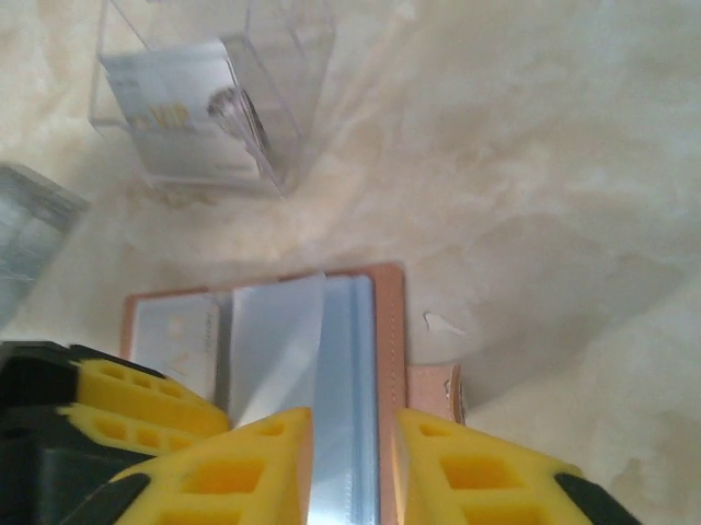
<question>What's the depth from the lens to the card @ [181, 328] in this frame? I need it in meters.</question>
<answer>I'd estimate 0.212 meters.</answer>
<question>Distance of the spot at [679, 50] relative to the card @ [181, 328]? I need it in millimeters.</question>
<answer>About 233 millimeters.</answer>
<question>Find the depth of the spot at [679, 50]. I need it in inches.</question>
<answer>Somewhere near 5.8 inches.</answer>
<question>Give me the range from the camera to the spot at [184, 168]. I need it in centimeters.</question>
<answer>It's about 23.3 centimeters away.</answer>
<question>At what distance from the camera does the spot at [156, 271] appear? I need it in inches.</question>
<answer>Roughly 9.5 inches.</answer>
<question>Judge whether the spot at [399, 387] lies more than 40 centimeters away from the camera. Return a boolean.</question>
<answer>False</answer>
